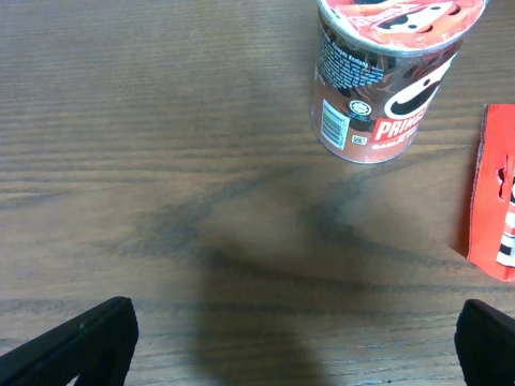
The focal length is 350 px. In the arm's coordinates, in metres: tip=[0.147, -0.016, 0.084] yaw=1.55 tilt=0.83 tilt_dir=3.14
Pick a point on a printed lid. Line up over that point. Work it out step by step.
Printed lid: at (403, 26)
Going straight down, the gripper lands at: (294, 322)
Gap right in the picture ≈ 0.041 m
Gap up in the picture ≈ 0.102 m
Picture right, in the arm's axes = (cos(yaw), sin(yaw)) = (cos(1.55), sin(1.55)) = (0.021, 1.000)
Picture up, in the arm's axes = (-sin(yaw), cos(yaw)) = (-1.000, 0.021)
Move = gap right * picture right + gap up * picture up = 0.041 * (0.021, 1.000) + 0.102 * (-1.000, 0.021) = (-0.101, 0.043) m
Goal = tip + move = (0.147, -0.016) + (-0.101, 0.043) = (0.046, 0.027) m
Distance to move = sqrt((-0.101)^2 + 0.043^2) = 0.110 m
Lined up before moving (within 0.02 m)? 0.110 >= 0.02, so no
